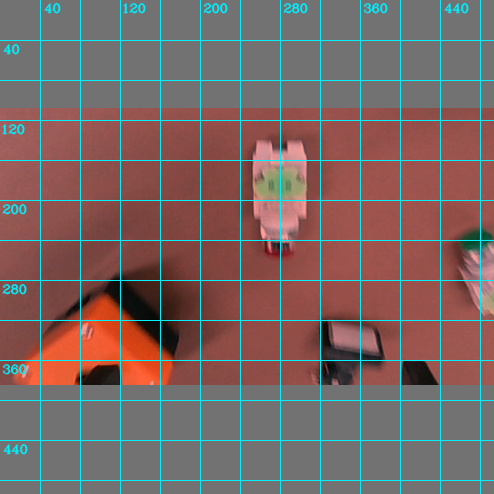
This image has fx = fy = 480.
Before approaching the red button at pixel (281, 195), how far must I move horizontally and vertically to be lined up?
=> right by 0.000 m, up by 0.047 m
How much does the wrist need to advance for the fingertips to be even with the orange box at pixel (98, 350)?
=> 0.147 m
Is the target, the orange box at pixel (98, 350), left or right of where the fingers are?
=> left
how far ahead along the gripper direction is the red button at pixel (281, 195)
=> 0.169 m
